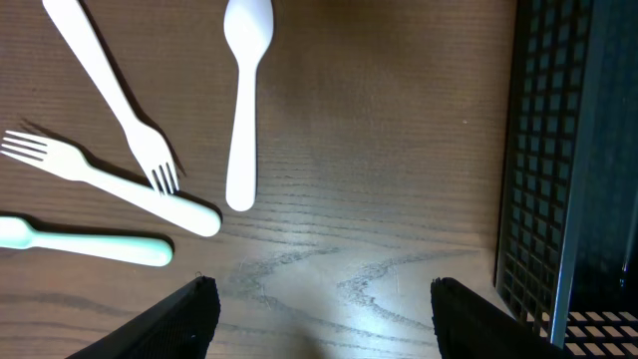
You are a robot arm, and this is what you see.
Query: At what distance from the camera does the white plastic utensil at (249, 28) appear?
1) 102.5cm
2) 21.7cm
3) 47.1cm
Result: 2
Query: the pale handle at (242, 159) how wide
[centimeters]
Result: 1.8cm
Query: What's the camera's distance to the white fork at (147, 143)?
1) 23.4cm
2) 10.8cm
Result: 1
